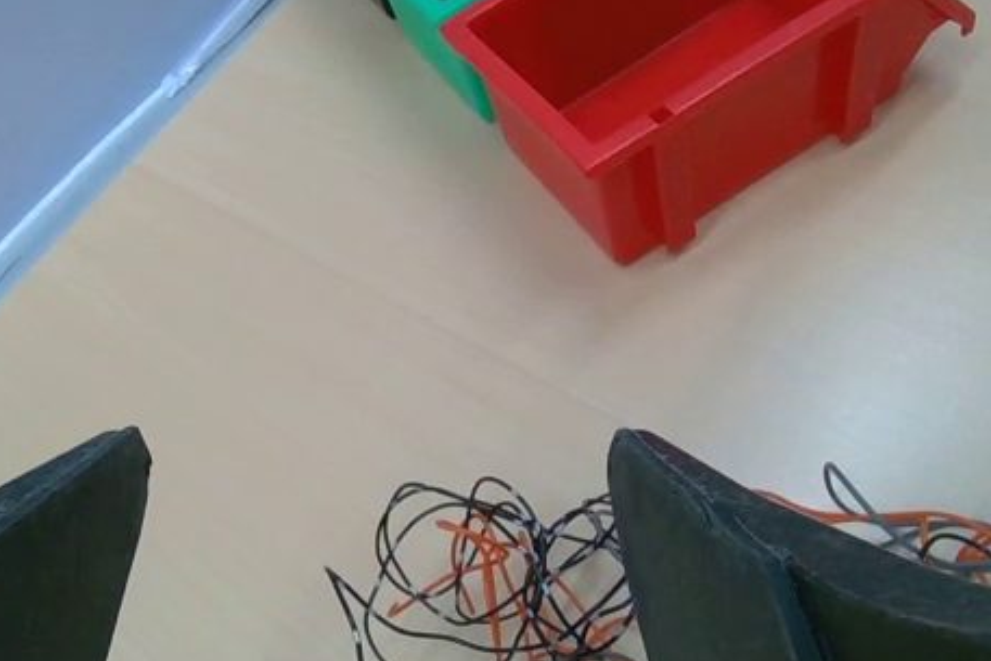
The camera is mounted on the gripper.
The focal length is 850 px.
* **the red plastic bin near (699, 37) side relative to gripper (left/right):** right
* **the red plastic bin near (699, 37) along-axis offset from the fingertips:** 0.307 metres
